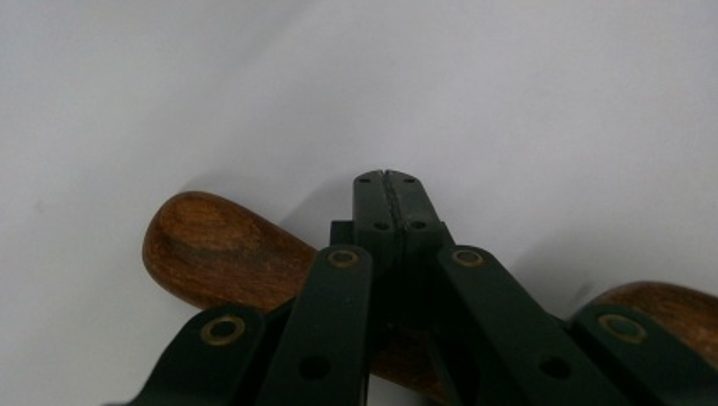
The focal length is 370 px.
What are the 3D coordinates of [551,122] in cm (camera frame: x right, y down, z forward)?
(6.3, -2.7, 12.0)

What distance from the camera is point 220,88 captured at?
118mm

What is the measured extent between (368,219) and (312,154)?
0.04 metres

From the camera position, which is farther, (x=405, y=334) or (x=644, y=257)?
(x=644, y=257)

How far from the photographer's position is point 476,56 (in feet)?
0.40

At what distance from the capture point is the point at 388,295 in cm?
8.2

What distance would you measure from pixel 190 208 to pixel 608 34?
14.3 cm

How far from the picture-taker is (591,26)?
0.12m

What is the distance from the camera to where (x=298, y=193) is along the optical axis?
0.380 feet

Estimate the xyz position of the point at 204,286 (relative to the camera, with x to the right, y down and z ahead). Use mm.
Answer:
(-38, 21, 90)

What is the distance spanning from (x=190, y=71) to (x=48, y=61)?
0.149 ft

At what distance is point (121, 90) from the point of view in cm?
11.7

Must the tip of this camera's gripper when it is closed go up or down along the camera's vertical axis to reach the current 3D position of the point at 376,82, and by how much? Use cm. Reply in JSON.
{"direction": "up", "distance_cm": 4.1}

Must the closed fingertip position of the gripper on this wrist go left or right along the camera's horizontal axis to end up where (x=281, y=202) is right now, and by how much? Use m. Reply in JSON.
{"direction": "left", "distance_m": 0.034}

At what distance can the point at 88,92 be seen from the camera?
117mm

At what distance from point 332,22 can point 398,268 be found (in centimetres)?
8.6

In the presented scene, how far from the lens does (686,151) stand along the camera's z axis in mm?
121

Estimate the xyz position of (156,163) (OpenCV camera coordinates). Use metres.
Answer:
(-0.064, -0.013, 0.115)

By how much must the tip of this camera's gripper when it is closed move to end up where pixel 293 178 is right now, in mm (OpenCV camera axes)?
(-30, -10, 5)

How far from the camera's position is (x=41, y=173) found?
0.374 feet

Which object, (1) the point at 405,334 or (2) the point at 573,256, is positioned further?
(2) the point at 573,256

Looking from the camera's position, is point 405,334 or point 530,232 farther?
point 530,232

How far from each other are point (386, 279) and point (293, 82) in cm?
7.3

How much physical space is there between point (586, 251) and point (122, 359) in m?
0.15

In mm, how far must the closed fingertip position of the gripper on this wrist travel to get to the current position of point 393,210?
23
